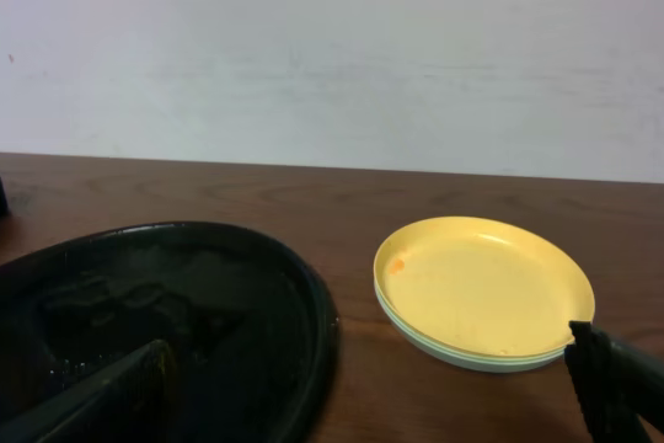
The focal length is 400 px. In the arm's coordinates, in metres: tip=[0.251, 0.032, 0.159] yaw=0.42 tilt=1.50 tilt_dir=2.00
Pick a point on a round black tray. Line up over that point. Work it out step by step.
Round black tray: at (218, 307)
Spot straight below the gripper: below the picture
Error right in the picture ≈ -0.133 m
Error up in the picture ≈ 0.207 m
Picture right, in the arm's axes = (cos(yaw), sin(yaw)) = (cos(0.42), sin(0.42)) = (0.913, 0.408)
Picture up, in the arm's axes = (-sin(yaw), cos(yaw)) = (-0.408, 0.913)
Move = error right * picture right + error up * picture up = -0.133 * (0.913, 0.408) + 0.207 * (-0.408, 0.913) = (-0.206, 0.135) m
Goal = tip + move = (0.251, 0.032) + (-0.206, 0.135) = (0.045, 0.167) m
Length of the move = sqrt((-0.206)^2 + 0.135^2) = 0.246 m
Lined up already (within 0.02 m)? 0.246 >= 0.02, so no
